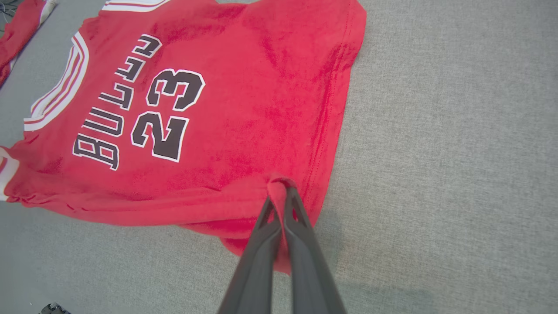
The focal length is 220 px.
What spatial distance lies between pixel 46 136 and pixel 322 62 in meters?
0.330

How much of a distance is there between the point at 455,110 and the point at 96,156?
34.3 centimetres

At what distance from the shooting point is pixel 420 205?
0.157 meters

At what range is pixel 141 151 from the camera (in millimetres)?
214

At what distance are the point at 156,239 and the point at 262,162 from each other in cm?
12.8

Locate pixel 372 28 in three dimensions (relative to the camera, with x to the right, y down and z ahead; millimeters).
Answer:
(93, -144, 212)

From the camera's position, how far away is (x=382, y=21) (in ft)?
0.700

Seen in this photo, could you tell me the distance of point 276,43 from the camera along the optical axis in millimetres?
210

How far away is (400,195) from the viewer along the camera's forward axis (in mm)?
162

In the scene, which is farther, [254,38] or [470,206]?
[254,38]

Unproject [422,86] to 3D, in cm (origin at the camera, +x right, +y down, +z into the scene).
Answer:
(12.4, -7.4, 18.3)

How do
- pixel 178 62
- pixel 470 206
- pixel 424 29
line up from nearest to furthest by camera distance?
pixel 470 206 → pixel 424 29 → pixel 178 62

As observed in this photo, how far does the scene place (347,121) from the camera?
18.7 cm

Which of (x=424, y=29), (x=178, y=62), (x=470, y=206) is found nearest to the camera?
(x=470, y=206)

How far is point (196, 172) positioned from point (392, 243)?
17.0 centimetres

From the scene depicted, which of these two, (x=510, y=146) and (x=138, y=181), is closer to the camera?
(x=510, y=146)

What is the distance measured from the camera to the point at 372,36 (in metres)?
0.209

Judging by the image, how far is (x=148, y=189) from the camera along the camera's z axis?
0.673 feet

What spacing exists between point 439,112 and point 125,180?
0.959 feet

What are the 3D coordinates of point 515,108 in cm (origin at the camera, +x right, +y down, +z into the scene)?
(18.6, -5.0, 16.1)

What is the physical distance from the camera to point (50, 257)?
249 millimetres

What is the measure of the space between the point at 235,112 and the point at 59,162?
218 millimetres
